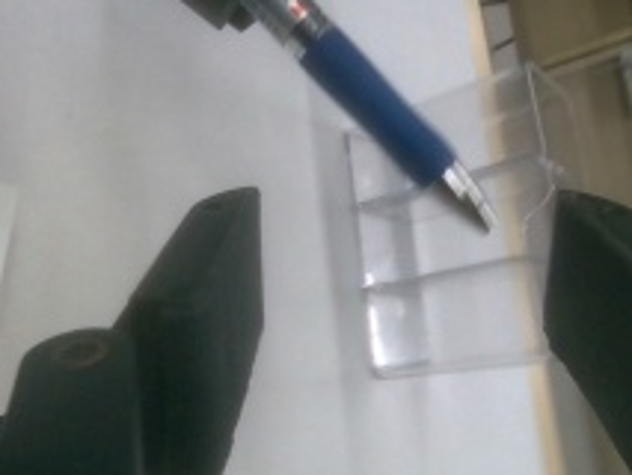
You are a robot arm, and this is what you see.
Prompt: Estimate how far from the lens the pen at pixel column 372, row 111 is. Use cm.
Response: 13.2

Prompt: Identify whichever of point column 277, row 304 and point column 600, row 375 lies farther from the camera.
Response: point column 277, row 304

Prompt: Point column 78, row 152 — depth, in cm?
Response: 20.5

